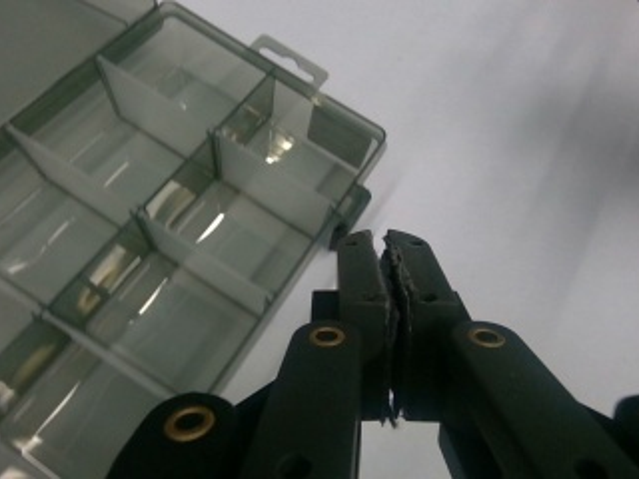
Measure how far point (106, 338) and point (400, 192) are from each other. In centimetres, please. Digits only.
16.3
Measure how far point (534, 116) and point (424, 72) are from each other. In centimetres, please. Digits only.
8.1
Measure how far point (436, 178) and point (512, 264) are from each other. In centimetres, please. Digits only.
6.5
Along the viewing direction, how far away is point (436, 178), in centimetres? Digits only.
25.2
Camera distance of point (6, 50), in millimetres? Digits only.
233
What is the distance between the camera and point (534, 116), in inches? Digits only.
11.2
